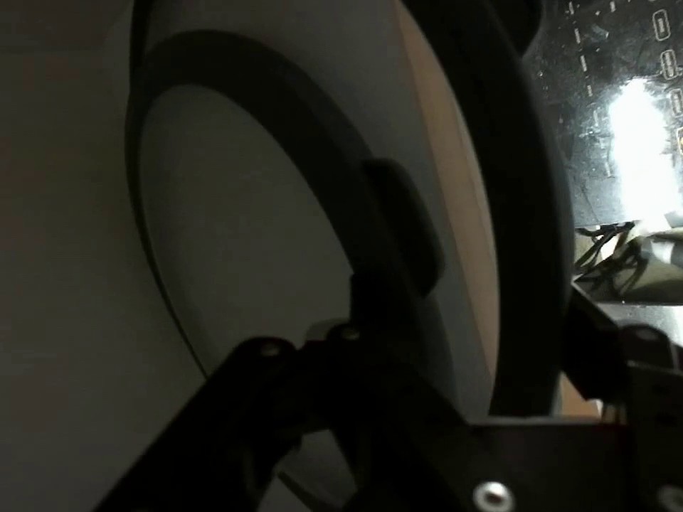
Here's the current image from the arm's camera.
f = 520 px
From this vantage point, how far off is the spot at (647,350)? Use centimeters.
About 11.7 centimeters

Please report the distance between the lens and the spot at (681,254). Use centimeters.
About 68.5 centimeters

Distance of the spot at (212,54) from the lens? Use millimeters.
About 210 millimeters

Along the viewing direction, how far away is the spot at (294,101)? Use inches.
About 7.3 inches

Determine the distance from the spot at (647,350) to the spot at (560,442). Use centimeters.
About 4.2 centimeters

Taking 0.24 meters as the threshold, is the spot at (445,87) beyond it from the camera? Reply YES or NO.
NO

